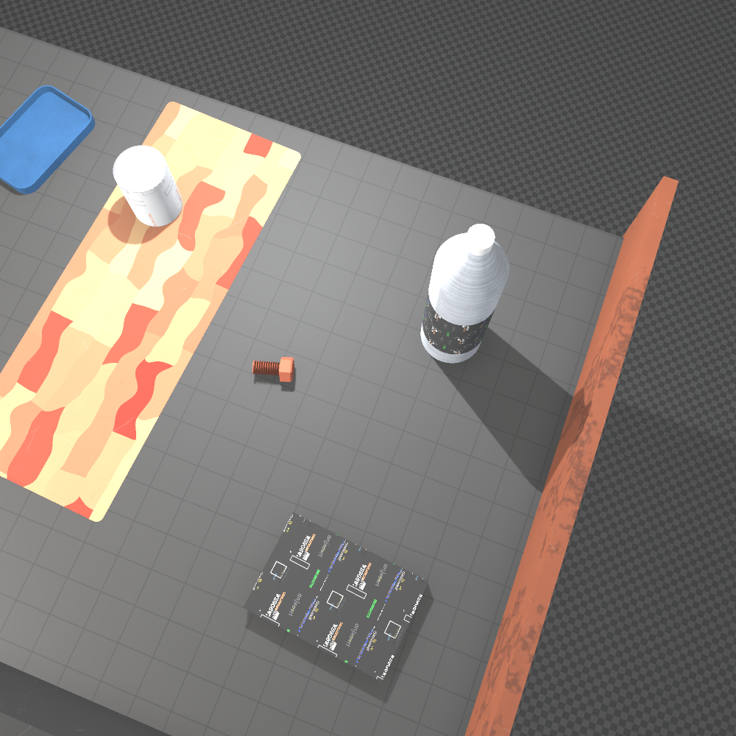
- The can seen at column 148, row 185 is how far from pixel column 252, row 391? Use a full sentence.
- The distance separating pixel column 252, row 391 and the can seen at column 148, row 185 is roughly 317 millimetres.
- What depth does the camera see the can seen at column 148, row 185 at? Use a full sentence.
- From where the picture was taken, the can seen at column 148, row 185 is about 1096 millimetres away.
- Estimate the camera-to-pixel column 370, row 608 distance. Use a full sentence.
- Relative to the camera, pixel column 370, row 608 sits at a depth of 1017 millimetres.
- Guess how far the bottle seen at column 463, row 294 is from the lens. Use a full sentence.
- Along the camera's viewing axis, the bottle seen at column 463, row 294 is 908 millimetres out.
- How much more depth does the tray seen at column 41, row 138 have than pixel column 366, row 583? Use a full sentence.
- The additional distance from the camera to the tray seen at column 41, row 138, beyond pixel column 366, row 583, is 214 millimetres.
